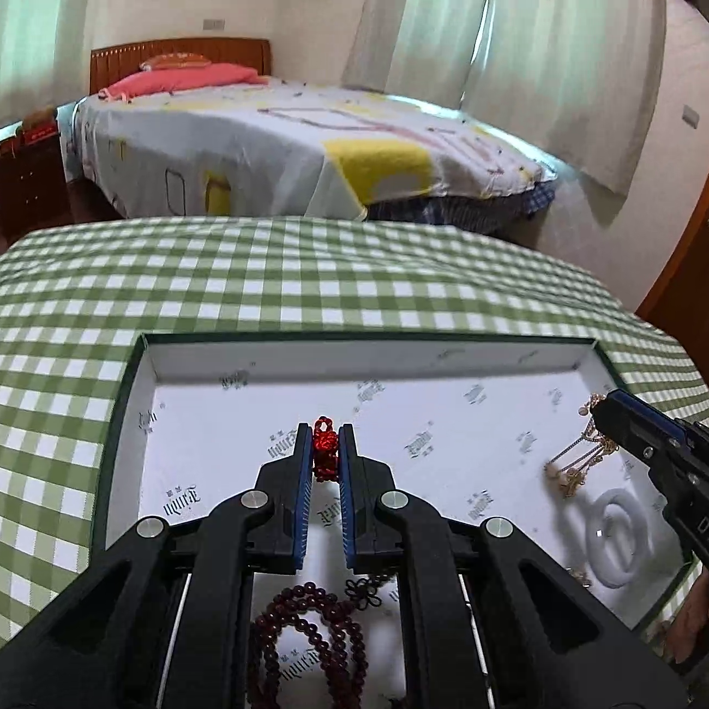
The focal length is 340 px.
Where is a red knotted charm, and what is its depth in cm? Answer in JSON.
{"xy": [324, 437], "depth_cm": 12.1}
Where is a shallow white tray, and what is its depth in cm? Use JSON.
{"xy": [466, 422], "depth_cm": 18.8}
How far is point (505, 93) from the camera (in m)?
1.04
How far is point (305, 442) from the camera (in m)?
0.11
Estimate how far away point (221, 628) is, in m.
0.04
